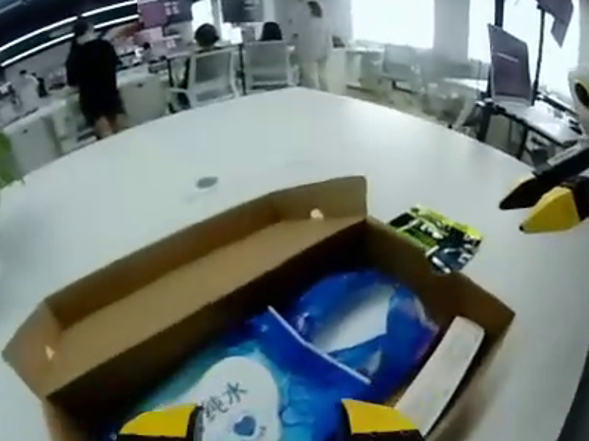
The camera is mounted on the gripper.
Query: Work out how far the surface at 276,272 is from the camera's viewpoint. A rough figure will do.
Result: roughly 22cm
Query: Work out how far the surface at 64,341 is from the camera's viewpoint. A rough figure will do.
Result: roughly 21cm
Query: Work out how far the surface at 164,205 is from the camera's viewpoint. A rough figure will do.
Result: roughly 47cm
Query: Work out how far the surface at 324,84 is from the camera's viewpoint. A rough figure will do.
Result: roughly 353cm
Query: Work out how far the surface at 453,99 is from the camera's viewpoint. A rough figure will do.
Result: roughly 216cm
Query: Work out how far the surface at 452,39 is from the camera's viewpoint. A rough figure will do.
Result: roughly 370cm
